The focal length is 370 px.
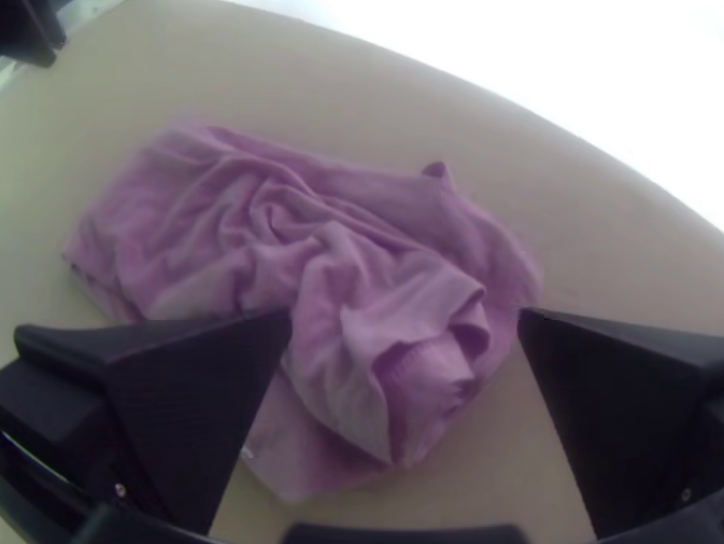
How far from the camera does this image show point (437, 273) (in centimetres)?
14.9

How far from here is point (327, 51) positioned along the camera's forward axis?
0.341 meters

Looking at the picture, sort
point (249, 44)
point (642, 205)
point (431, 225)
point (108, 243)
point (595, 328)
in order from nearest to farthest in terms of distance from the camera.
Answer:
point (595, 328) < point (431, 225) < point (108, 243) < point (642, 205) < point (249, 44)

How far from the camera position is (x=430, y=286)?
14.6cm

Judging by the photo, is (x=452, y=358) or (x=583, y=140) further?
(x=583, y=140)

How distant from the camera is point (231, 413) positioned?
7.8 cm

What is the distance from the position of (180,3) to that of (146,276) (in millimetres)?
517

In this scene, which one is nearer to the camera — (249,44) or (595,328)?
(595,328)

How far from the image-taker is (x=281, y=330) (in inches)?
4.04

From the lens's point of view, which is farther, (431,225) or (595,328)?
(431,225)

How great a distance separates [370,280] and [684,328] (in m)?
0.247

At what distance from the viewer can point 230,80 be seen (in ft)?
1.047

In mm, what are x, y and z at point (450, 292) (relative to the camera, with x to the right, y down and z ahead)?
(34, 8, 142)

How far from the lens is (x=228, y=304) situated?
165 millimetres

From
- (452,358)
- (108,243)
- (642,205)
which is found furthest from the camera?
(642,205)

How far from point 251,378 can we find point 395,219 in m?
0.112

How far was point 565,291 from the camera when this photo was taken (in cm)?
21.9

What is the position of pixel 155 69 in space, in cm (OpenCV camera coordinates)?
(-25.2, -22.3, 33.7)

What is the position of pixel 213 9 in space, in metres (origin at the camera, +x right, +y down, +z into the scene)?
(-0.235, -0.370, 0.410)

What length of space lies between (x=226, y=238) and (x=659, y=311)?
29.5 cm

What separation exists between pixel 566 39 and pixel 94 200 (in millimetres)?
590

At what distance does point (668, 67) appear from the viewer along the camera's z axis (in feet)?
0.993

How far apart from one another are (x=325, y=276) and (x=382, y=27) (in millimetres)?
607
